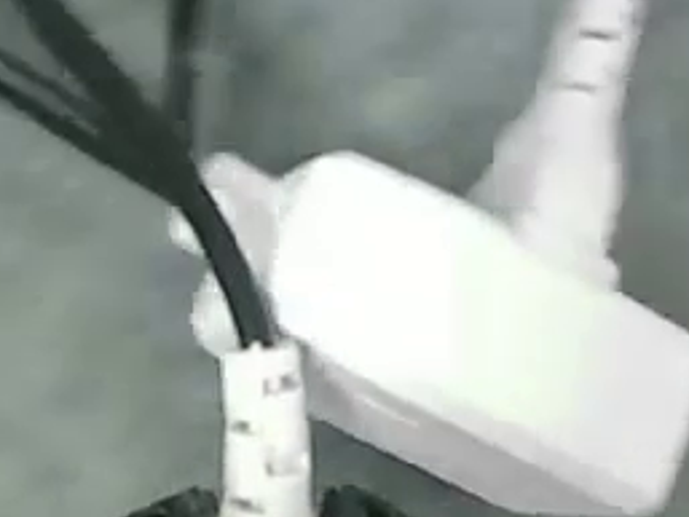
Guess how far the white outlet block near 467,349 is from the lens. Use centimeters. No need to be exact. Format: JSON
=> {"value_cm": 12}
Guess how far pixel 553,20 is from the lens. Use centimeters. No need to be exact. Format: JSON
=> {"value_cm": 16}
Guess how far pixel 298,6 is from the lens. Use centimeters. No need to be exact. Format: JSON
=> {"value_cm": 15}
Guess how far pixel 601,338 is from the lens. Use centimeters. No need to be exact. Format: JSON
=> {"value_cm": 12}
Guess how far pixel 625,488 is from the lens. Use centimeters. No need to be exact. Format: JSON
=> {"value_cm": 13}
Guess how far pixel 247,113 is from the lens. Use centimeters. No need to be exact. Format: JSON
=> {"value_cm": 15}
